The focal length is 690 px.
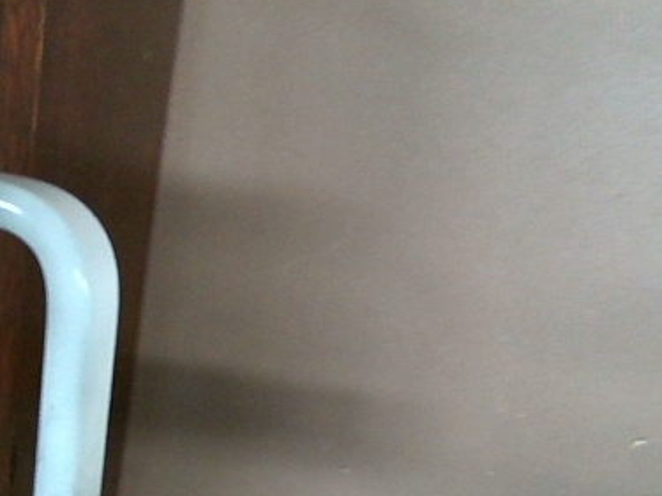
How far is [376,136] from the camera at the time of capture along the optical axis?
0.819 ft

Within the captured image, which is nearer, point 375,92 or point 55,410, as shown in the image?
point 55,410

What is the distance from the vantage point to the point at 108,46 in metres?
0.199

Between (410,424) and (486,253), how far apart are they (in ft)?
0.234

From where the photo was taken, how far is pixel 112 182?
0.218 metres

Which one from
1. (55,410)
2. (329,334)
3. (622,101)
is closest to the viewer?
(55,410)

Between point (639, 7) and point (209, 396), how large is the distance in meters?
0.208

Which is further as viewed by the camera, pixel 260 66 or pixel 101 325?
pixel 260 66

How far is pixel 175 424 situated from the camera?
272mm

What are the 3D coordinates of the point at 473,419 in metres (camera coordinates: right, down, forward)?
(0.054, 0.065, 0.256)

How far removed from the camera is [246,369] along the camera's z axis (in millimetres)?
266

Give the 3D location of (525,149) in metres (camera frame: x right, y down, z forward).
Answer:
(0.068, -0.034, 0.243)

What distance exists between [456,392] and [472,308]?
0.033 meters

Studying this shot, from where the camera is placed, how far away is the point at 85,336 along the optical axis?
10.8 centimetres

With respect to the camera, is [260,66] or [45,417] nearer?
[45,417]

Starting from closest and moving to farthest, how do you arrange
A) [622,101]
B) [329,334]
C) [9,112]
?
[9,112] < [622,101] < [329,334]

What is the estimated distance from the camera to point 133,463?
0.909 ft

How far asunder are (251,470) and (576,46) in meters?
0.198

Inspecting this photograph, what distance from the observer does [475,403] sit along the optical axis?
10.03 inches

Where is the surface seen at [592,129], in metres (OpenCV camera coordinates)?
(0.089, -0.040, 0.239)

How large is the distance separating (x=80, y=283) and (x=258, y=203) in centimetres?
15.2

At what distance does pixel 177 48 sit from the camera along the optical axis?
10.08 inches

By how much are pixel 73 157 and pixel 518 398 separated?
174 millimetres
